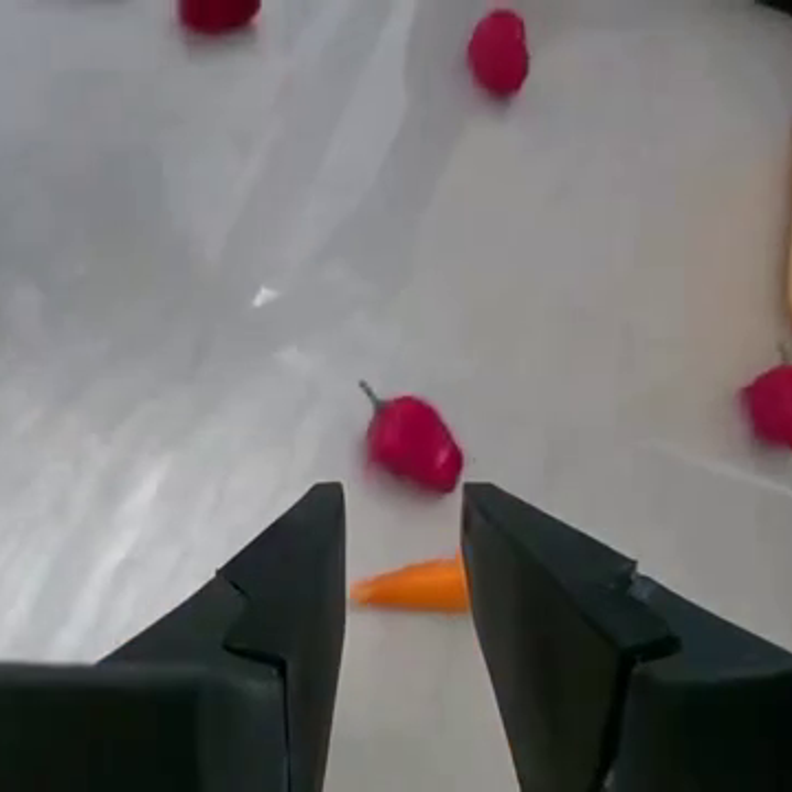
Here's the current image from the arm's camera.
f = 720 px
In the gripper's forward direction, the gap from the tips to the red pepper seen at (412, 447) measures 0.13 m.
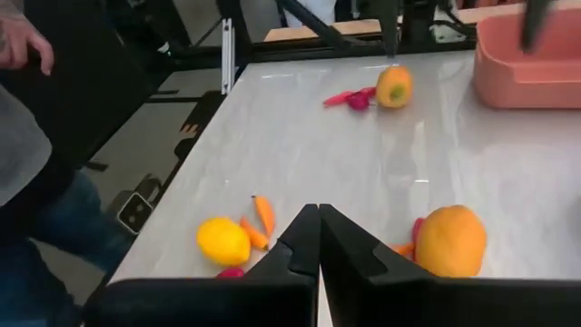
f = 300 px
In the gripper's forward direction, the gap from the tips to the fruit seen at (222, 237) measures 0.17 m.
